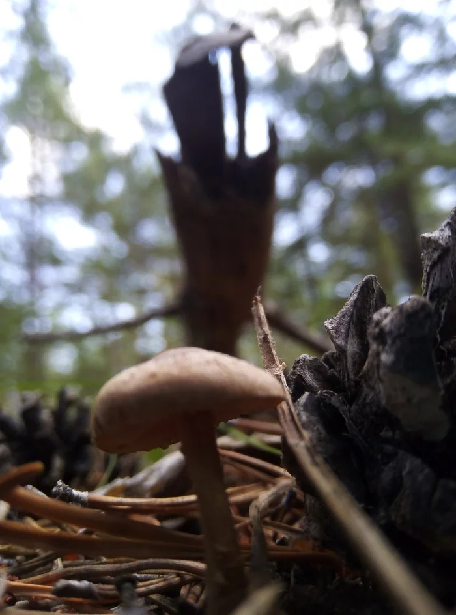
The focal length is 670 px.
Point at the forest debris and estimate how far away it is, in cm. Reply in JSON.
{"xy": [218, 198], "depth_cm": 70.9}
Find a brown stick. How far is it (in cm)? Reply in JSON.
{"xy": [104, 329], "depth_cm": 78.7}
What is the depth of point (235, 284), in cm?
75.8
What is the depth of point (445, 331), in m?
0.360
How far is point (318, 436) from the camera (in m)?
0.354
